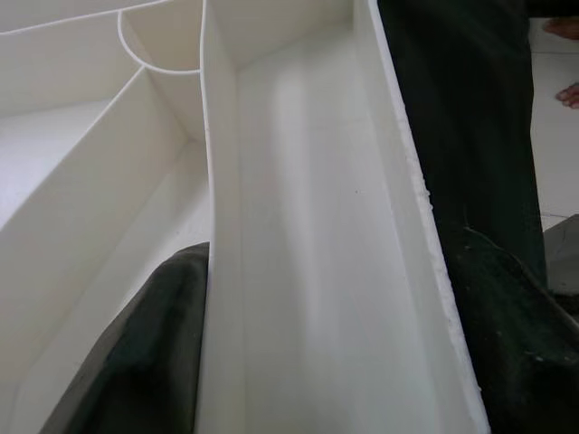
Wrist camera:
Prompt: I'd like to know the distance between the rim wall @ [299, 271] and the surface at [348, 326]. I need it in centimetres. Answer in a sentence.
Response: I'd say 2.1cm.

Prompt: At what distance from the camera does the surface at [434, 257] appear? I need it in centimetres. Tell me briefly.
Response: 6.8cm.

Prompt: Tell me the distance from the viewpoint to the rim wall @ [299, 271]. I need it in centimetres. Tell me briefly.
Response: About 10.9cm from the camera.

